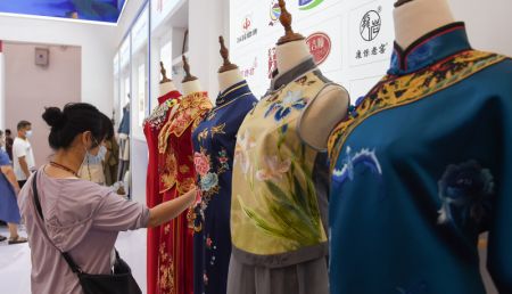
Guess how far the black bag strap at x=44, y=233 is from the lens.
313.1 centimeters
